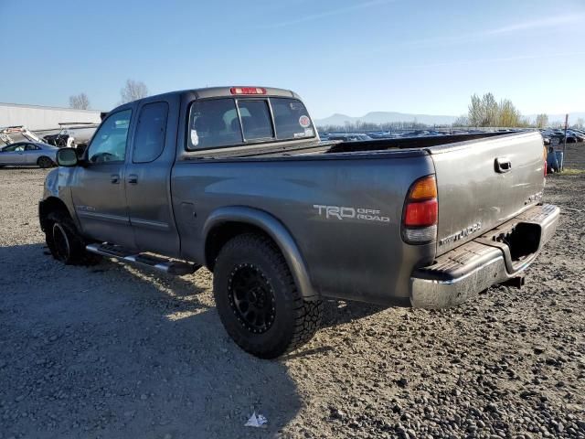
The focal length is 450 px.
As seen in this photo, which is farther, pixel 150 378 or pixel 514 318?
pixel 514 318

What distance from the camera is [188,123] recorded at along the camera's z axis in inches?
158

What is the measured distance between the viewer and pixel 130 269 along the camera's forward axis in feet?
19.1

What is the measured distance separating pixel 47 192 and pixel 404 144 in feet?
15.0

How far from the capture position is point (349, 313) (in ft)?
13.7

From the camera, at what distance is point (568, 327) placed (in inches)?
145

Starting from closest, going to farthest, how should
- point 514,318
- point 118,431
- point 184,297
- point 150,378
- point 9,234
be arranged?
point 118,431 < point 150,378 < point 514,318 < point 184,297 < point 9,234

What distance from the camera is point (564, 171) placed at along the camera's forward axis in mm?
16078

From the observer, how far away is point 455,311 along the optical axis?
414 centimetres

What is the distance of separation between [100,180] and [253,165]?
2.43m

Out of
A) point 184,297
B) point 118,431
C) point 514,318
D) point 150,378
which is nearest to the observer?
point 118,431

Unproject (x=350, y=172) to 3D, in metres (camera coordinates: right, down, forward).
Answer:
(0.34, -0.28, 2.66)

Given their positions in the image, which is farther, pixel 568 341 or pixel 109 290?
pixel 109 290

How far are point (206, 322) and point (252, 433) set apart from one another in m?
1.63

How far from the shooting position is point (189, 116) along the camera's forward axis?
4016 mm

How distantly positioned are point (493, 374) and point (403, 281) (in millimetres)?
1132

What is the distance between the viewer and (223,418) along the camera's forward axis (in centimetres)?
276

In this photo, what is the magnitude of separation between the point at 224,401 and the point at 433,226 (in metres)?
1.73

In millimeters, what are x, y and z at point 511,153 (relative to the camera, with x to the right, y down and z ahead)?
(1582, -479, 3250)

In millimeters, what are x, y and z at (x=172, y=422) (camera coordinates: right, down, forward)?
(-732, 1233, 2738)

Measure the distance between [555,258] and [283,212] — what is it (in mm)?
4103

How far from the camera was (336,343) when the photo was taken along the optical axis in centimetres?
363

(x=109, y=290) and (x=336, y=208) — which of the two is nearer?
(x=336, y=208)
